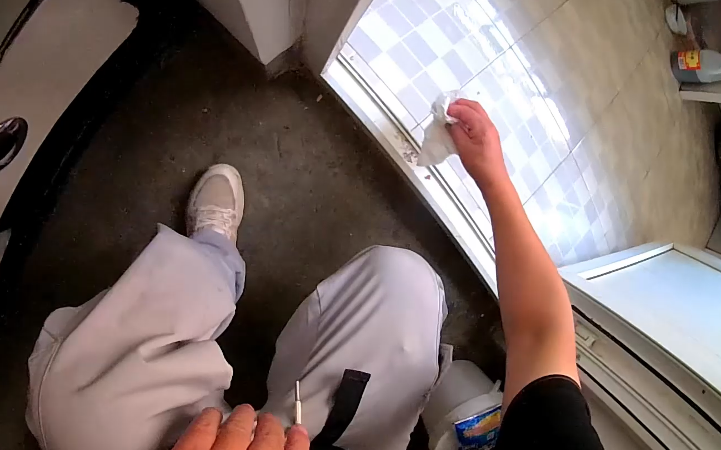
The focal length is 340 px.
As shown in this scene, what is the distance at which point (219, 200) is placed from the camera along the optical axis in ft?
1.789

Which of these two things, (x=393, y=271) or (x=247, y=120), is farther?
(x=247, y=120)

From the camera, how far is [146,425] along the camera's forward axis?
16.3 cm

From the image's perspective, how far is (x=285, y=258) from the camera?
641 millimetres

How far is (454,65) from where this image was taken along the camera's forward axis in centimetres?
61.6

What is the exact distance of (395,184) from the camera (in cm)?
66.0

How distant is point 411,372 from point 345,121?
0.443 metres

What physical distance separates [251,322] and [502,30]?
0.830m

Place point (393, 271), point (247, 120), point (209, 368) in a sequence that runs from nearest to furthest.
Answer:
1. point (209, 368)
2. point (393, 271)
3. point (247, 120)

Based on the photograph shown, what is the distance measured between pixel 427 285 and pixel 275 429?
24.0 centimetres

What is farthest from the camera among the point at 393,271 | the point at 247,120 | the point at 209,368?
the point at 247,120

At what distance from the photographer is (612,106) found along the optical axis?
2.411 ft

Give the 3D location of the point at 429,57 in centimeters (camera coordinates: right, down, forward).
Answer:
(13.7, -32.4, 60.2)

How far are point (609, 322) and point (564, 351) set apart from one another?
1.134 ft

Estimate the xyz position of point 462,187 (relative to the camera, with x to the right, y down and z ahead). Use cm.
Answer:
(20.6, -7.6, 66.6)

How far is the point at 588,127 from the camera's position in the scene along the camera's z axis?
0.719 m

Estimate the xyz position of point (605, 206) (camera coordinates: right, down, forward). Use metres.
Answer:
(0.699, -0.057, 0.795)

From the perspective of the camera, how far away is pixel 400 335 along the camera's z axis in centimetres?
36.0

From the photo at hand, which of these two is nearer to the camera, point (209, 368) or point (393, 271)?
point (209, 368)

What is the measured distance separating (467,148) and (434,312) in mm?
231

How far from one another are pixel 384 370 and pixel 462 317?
445 mm

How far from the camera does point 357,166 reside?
62.9 centimetres
